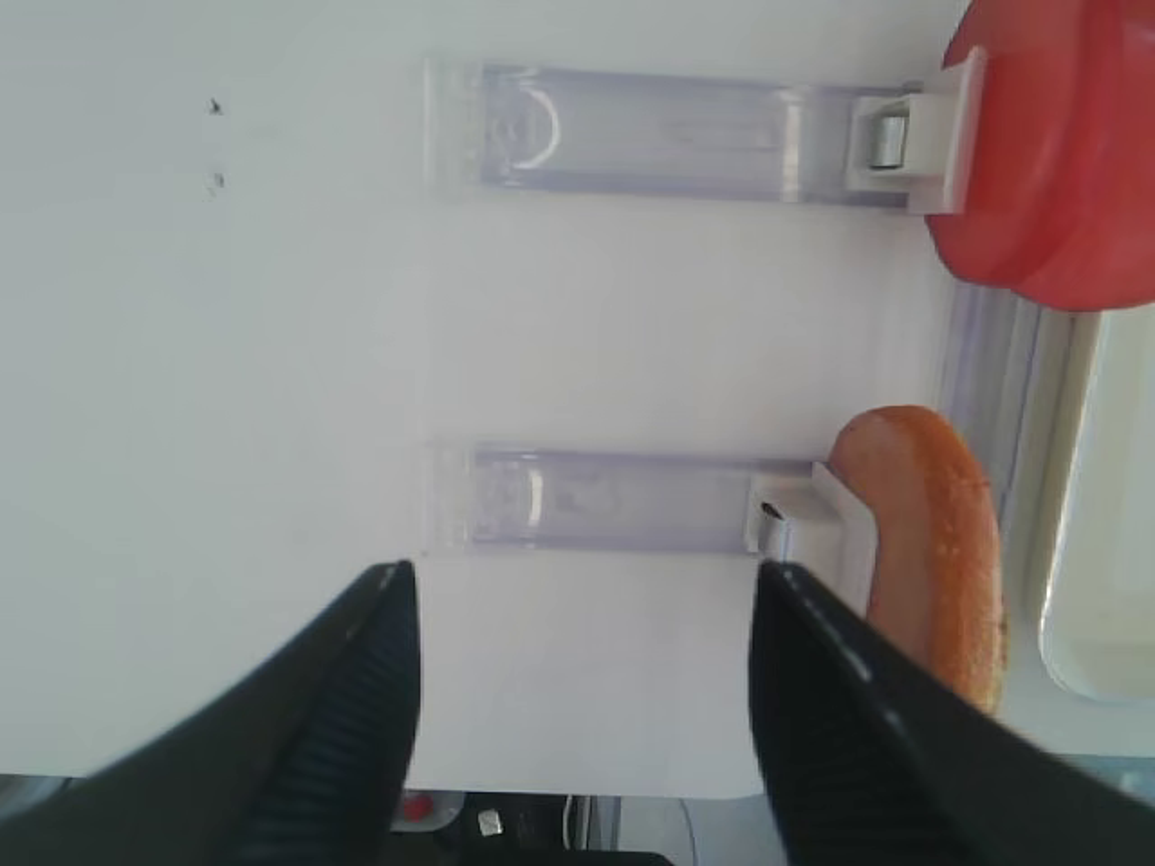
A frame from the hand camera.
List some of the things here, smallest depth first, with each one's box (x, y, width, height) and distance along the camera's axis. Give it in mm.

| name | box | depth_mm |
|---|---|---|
| red plastic object | [928, 0, 227, 310] | 196 |
| brown bread bun | [828, 406, 177, 305] | 200 |
| white plastic bracket | [846, 47, 141, 168] | 227 |
| white plastic bracket | [747, 464, 132, 151] | 250 |
| white plastic tray | [1040, 309, 115, 396] | 309 |

